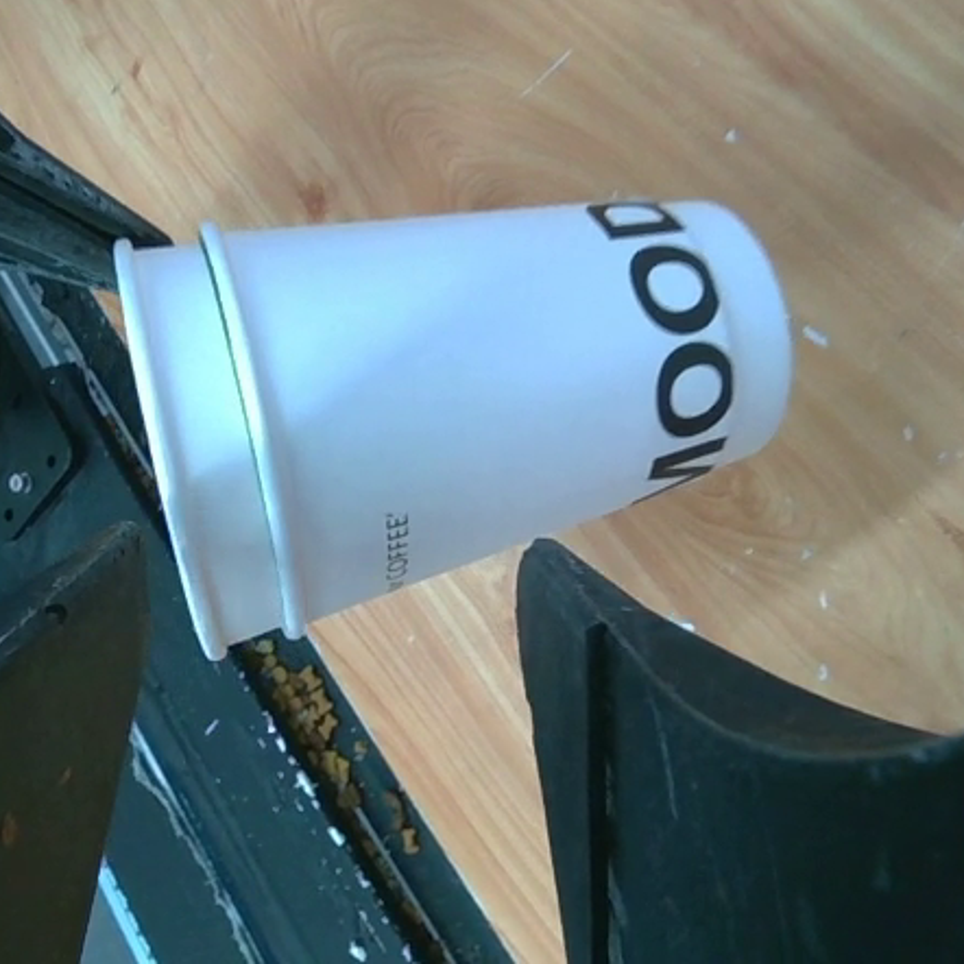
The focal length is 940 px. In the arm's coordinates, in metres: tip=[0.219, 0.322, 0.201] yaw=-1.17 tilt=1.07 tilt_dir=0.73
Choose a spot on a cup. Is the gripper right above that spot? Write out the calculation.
Cup: at (480, 408)
Where the gripper would land: (413, 545)
Gap right in the picture ≈ 0.014 m
Gap up in the picture ≈ 0.025 m
Picture right, in the arm's axes = (cos(yaw), sin(yaw)) = (cos(-1.17), sin(-1.17)) = (0.390, -0.921)
Picture up, in the arm's axes = (-sin(yaw), cos(yaw)) = (0.921, 0.390)
Move = gap right × picture right + gap up × picture up = 0.014 × (0.390, -0.921) + 0.025 × (0.921, 0.390) = (0.028, -0.003) m
Target = tip + move = (0.219, 0.322) + (0.028, -0.003) = (0.247, 0.319) m
Distance to move = √(0.028² + (-0.003)²) = 0.028 m
Lined up (within 0.02 m)? 0.028 ≥ 0.02, so no
